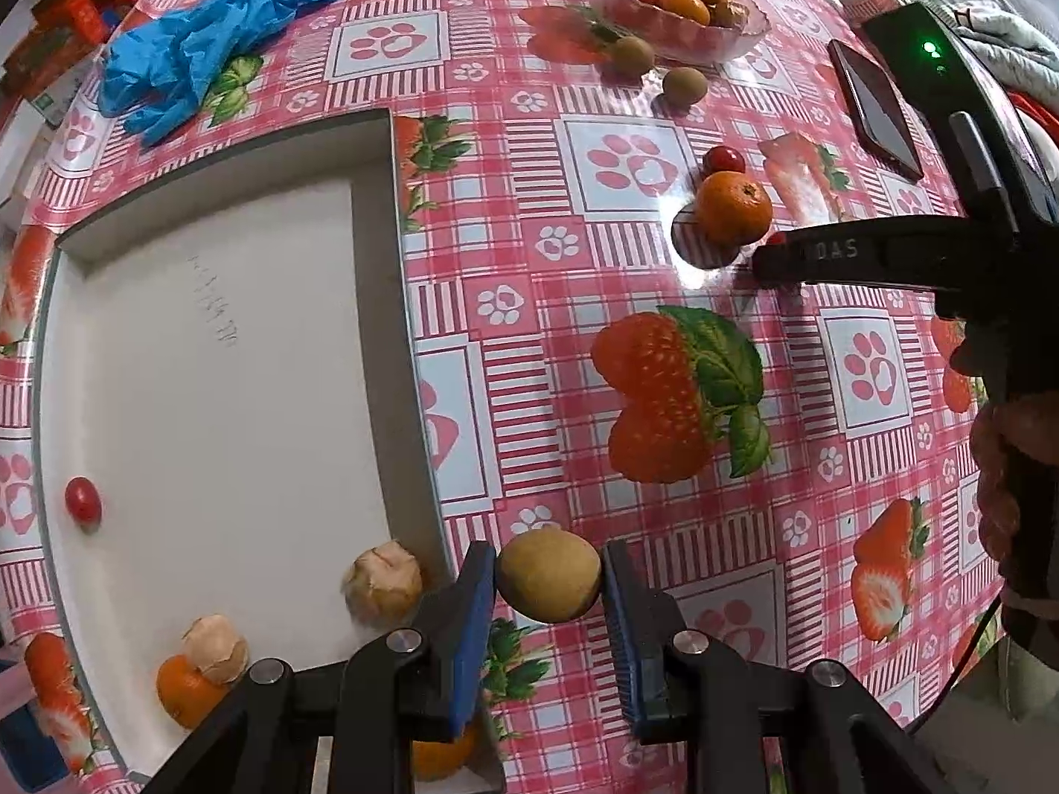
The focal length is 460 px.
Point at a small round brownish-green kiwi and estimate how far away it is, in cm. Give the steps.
Position in the image: (550, 574)
Opposite edges: (548, 527), (548, 622)
Size in pixels = 622 - 527 = 95 px
Physical size ≈ 2.4 cm
Depth = focal length · physical size / size in pixels = 460 · 2.4 / 95 = 11.6 cm
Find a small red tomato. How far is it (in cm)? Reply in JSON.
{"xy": [723, 158], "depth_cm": 19.8}
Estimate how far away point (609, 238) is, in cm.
20.2
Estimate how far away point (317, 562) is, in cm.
16.8
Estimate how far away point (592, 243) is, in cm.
20.1
